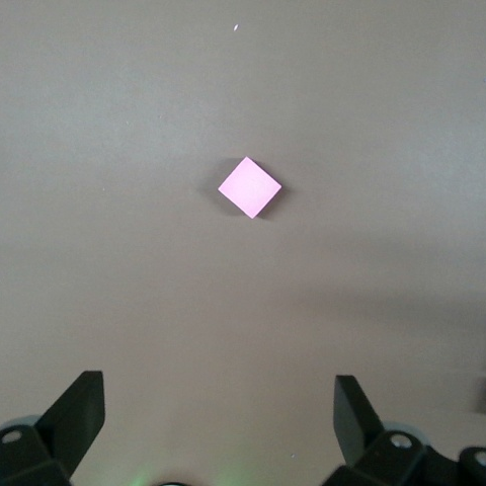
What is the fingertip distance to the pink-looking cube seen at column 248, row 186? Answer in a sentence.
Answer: The gap from the gripper tips to the pink-looking cube seen at column 248, row 186 is around 397 mm.
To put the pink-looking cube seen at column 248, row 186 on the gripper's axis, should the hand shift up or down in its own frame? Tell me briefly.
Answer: It's up.
